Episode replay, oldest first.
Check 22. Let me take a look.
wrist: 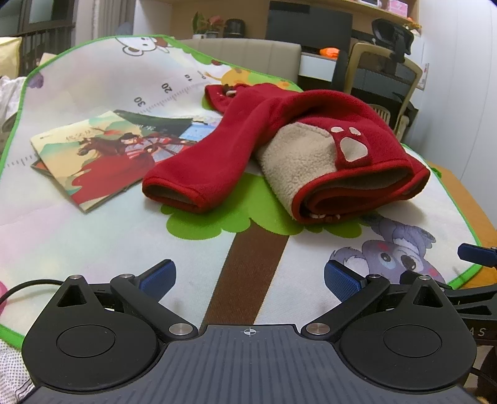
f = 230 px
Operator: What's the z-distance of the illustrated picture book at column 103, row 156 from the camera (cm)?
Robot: 29.3 centimeters
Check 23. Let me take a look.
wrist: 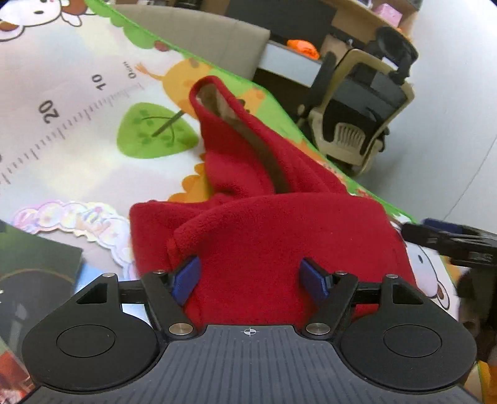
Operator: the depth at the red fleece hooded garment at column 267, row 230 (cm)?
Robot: 14.5 centimeters
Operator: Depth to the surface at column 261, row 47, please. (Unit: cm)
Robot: 99.2 centimeters
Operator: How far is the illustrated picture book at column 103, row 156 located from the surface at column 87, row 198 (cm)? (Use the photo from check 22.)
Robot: 10.4 centimeters
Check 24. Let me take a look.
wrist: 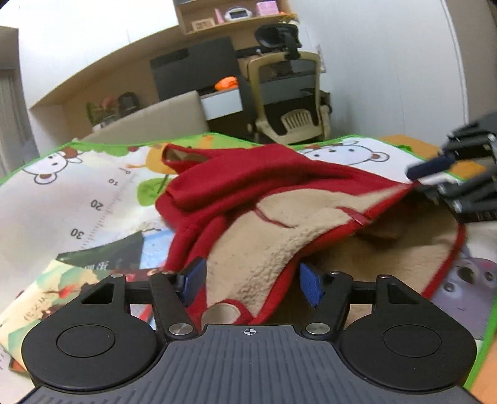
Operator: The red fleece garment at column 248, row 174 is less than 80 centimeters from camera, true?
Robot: yes
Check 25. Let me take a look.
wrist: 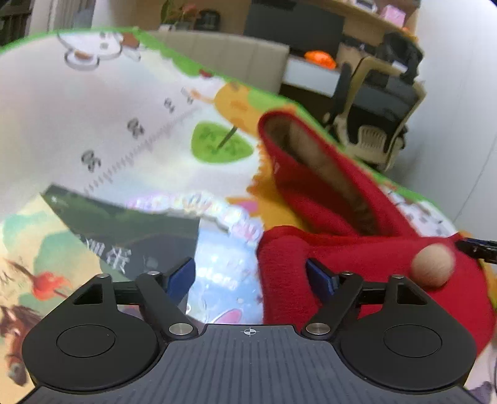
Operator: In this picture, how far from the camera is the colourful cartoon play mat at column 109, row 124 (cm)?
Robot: 29.3 centimeters
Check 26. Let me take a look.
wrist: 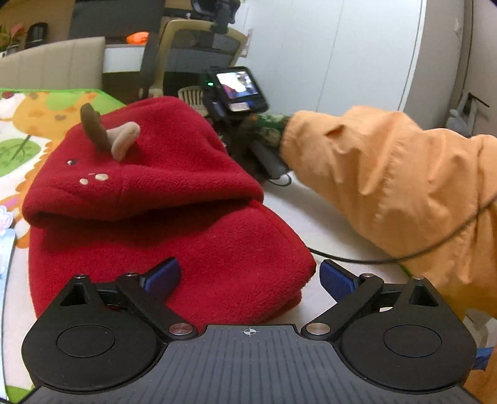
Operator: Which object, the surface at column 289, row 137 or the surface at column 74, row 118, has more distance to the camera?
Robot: the surface at column 74, row 118
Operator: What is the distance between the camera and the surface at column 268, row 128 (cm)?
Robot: 30.0 centimeters
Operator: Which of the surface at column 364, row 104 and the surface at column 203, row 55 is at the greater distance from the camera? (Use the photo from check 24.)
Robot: the surface at column 203, row 55
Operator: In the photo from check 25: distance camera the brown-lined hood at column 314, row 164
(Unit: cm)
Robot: 29.1 centimeters
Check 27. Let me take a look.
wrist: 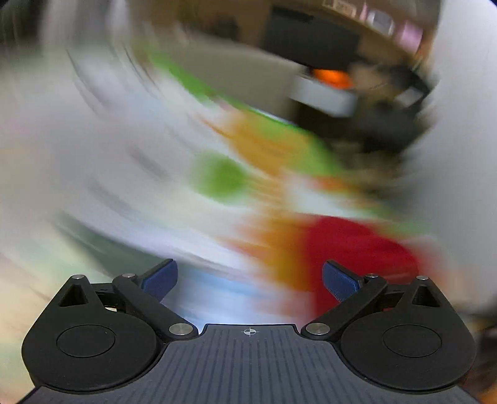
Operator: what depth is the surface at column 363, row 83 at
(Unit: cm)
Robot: 146.6 centimeters
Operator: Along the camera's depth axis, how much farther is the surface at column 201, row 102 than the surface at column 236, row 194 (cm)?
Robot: 9.3 centimeters
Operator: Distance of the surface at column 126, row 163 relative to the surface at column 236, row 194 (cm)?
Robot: 22.6 centimeters
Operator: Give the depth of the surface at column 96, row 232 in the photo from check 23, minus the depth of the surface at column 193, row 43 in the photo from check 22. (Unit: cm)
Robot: -119.3 centimeters
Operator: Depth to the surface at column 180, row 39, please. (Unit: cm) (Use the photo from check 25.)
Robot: 105.5 centimeters
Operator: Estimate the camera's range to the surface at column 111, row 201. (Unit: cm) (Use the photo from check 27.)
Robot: 31.5 centimeters
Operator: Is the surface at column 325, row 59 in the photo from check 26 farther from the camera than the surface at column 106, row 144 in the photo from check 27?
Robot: yes
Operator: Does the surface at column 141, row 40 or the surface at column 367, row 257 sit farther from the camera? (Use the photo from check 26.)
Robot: the surface at column 141, row 40
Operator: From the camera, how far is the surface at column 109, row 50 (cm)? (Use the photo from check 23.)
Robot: 29.1 centimeters
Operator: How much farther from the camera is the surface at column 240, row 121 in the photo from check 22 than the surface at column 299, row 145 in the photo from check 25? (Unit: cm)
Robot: 5.1 centimeters
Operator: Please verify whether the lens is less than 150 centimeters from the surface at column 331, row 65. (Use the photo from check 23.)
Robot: yes
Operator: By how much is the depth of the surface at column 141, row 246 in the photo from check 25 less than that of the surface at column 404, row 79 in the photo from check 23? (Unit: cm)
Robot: 47.0 centimeters
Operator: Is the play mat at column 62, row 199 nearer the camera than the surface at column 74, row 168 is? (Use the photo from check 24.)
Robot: yes
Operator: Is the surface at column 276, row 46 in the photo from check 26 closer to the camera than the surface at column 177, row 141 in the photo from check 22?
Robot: no
